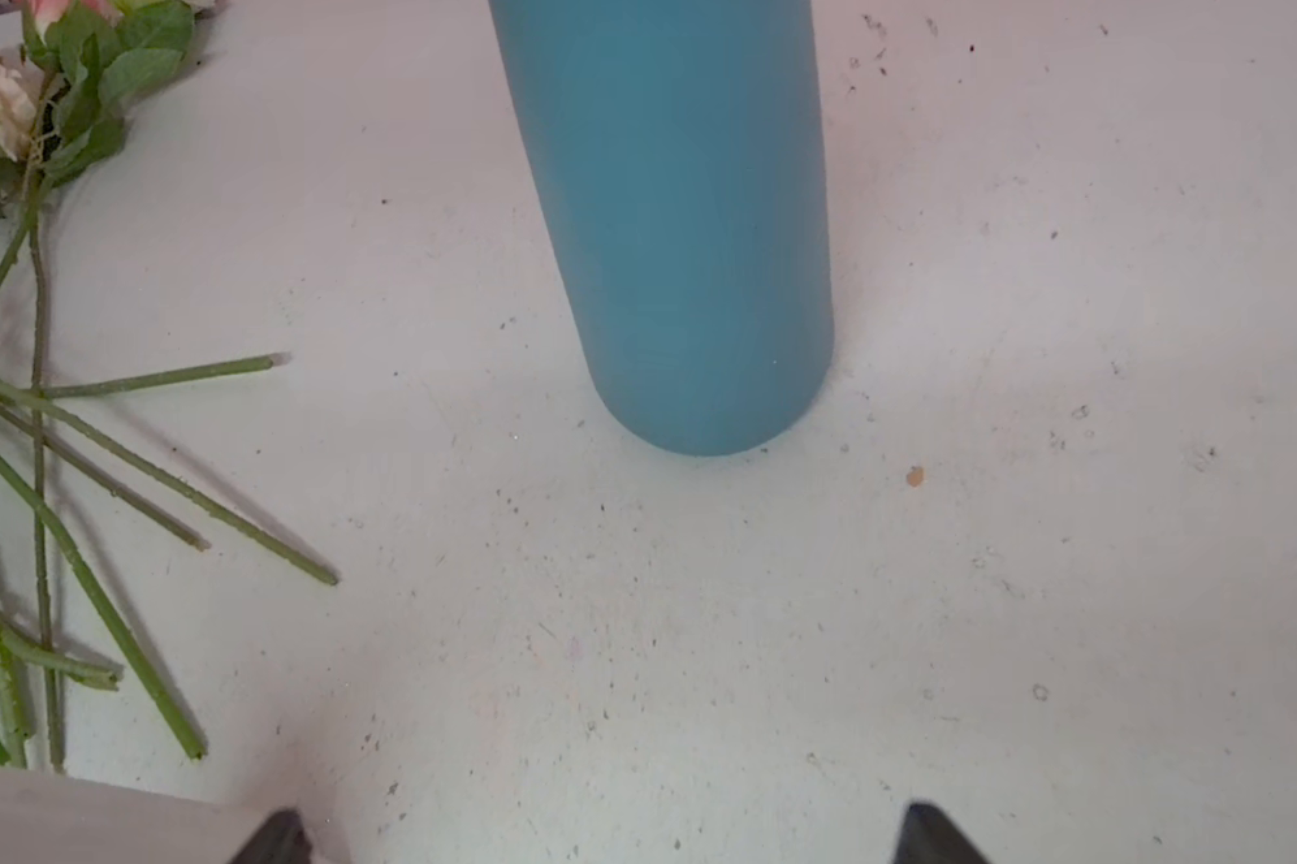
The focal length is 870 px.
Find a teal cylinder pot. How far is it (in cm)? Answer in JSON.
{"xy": [720, 312], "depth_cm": 27.1}
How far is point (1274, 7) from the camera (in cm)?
38.9
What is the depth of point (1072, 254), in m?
0.36
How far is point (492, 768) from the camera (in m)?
0.32
